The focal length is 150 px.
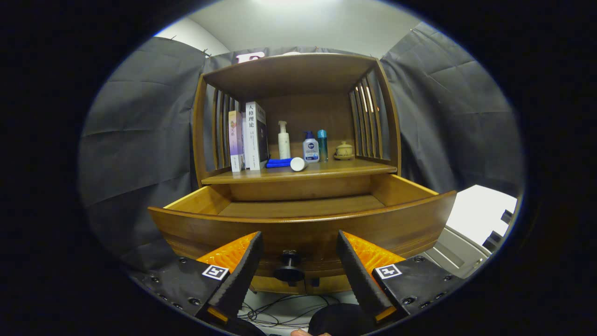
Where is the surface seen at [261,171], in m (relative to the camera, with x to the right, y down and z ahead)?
(-0.118, -0.009, 0.438)

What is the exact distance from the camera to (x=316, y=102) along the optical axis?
2.070 ft

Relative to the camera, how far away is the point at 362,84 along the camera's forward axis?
1.442 feet

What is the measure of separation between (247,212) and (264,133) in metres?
0.356

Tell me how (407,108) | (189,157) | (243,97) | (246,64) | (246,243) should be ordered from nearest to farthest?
(246,243) → (246,64) → (243,97) → (189,157) → (407,108)

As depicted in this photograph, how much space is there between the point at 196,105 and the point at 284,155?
1.237 feet

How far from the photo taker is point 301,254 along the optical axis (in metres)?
0.148

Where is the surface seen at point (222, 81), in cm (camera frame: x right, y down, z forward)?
(-27.2, -36.7, 37.6)

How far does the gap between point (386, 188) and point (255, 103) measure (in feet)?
1.663

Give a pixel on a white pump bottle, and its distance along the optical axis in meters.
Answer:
(283, 140), 0.564 meters

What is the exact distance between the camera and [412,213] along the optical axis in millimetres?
142

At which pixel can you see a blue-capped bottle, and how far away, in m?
[310, 147], 0.564 m

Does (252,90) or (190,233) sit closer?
(190,233)

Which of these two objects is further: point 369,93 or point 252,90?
point 252,90

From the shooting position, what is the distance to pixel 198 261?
0.066m

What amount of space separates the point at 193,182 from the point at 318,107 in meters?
0.867

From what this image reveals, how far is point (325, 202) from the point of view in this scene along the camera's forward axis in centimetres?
44.2

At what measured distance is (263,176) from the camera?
37.1 cm

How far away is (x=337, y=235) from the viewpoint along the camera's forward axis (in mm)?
144

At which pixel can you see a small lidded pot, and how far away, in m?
[344,150], 0.576 m

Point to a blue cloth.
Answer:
(279, 162)

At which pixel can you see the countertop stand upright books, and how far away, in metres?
[249, 135], 0.464 metres

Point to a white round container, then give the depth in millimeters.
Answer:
(297,163), 380 millimeters
